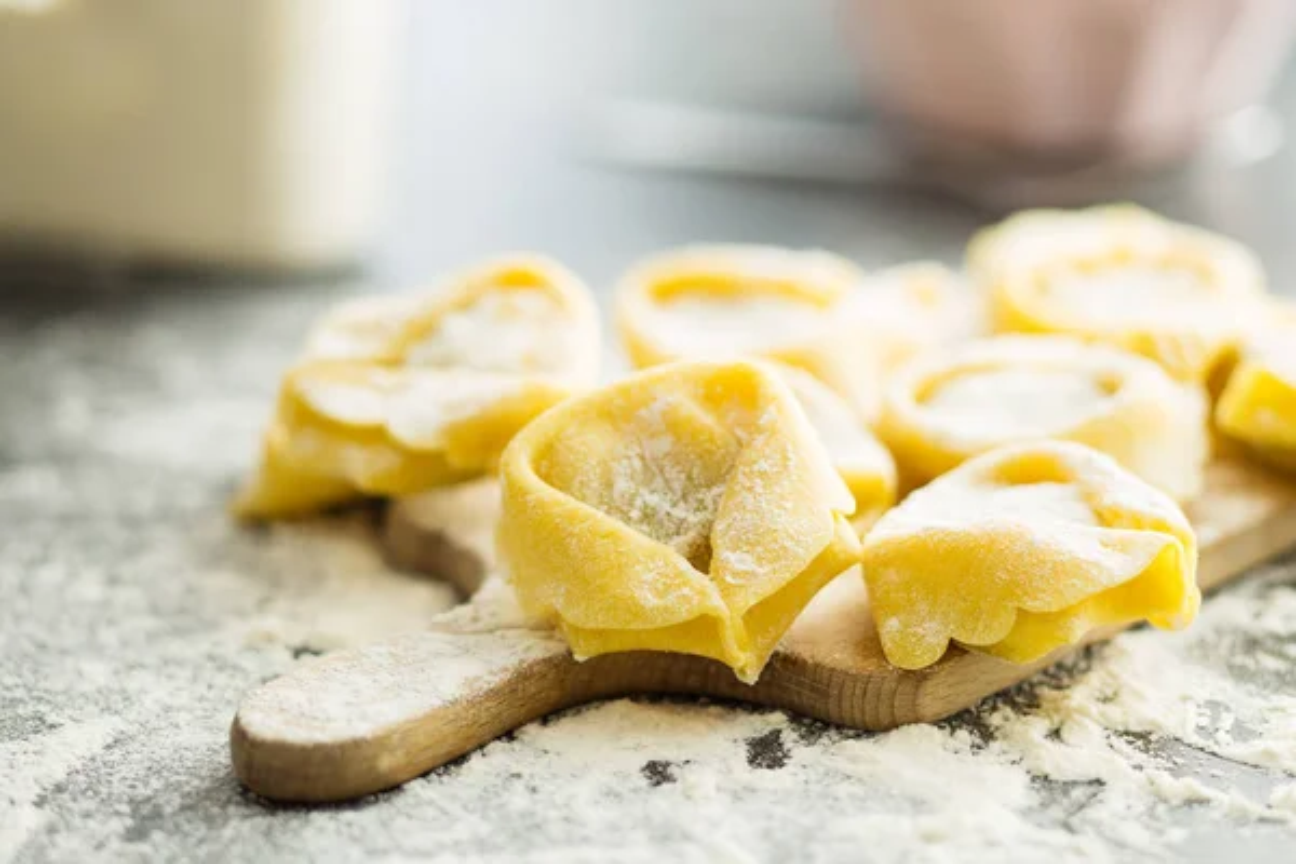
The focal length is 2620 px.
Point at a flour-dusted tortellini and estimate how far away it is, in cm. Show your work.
Position in the image: (677, 513)
Opposite edges: (500, 525), (849, 504)
Size in pixels = sqrt((849 - 500)**2 + (525 - 504)**2) = 350 px
Real size ~ 4.2 cm
Depth = focal length * real size / size in pixels = 2620 * 4.2 / 350 = 31.4 cm
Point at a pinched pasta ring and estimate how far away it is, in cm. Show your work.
Position in the image: (1029, 558)
Opposite edges: (865, 579), (1193, 536)
Size in pixels = sqrt((1193 - 865)**2 + (579 - 536)**2) = 331 px
Real size ~ 3.9 cm
Depth = focal length * real size / size in pixels = 2620 * 3.9 / 331 = 30.9 cm
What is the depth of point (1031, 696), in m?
0.321
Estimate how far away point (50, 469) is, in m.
0.389
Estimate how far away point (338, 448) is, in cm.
35.3
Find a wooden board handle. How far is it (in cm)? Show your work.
Position in the image: (392, 711)
Opposite edges: (236, 759), (569, 659)
Size in pixels = sqrt((569 - 236)**2 + (759 - 659)**2) = 348 px
Real size ~ 4.0 cm
Depth = focal length * real size / size in pixels = 2620 * 4.0 / 348 = 30.1 cm
